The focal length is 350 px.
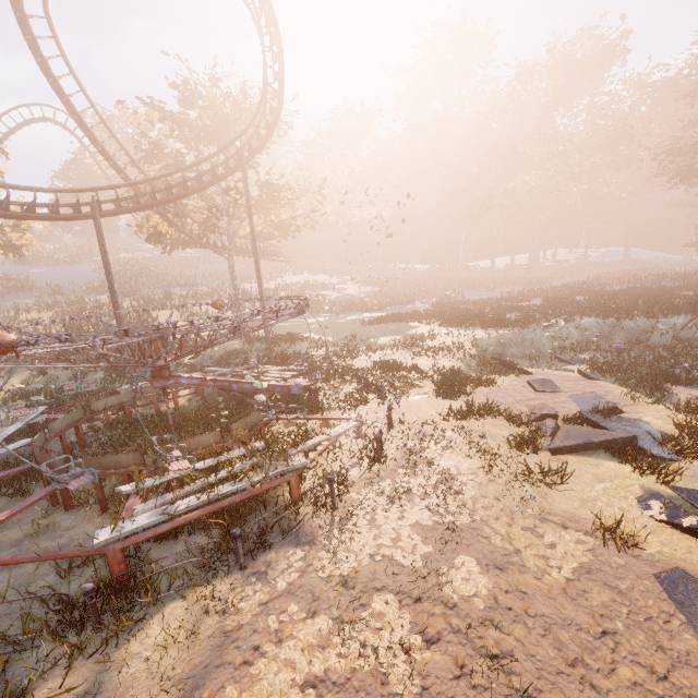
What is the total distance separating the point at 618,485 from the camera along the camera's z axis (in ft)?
24.5

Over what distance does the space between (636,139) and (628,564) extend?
76445 mm

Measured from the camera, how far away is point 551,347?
60.3 ft

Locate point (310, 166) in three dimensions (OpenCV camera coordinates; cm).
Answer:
(-695, -3281, 6269)

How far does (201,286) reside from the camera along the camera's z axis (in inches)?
1875

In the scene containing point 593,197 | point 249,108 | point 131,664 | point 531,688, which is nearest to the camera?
point 531,688

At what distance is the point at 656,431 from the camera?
31.2ft

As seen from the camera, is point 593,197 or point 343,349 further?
point 593,197

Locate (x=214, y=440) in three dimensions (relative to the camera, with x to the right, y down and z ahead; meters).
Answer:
(-3.40, 2.30, 8.81)

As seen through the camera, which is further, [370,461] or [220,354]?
[220,354]

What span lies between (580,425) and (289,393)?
9550 millimetres

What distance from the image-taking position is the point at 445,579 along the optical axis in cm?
521

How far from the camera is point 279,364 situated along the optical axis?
1788cm

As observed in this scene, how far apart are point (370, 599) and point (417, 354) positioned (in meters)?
14.2

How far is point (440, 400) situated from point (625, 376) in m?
7.94

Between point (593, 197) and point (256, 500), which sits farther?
point (593, 197)

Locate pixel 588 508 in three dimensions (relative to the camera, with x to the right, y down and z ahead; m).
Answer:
(4.73, 3.15, 6.89)

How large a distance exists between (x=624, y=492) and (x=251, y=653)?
7558 mm

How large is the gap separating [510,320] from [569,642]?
21.4m

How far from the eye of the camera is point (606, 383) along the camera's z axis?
525 inches

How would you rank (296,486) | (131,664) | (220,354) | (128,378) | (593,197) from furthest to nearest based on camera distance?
(593,197) → (220,354) → (128,378) → (296,486) → (131,664)

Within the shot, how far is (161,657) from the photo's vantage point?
4.50 meters

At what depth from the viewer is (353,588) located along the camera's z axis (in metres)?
5.12
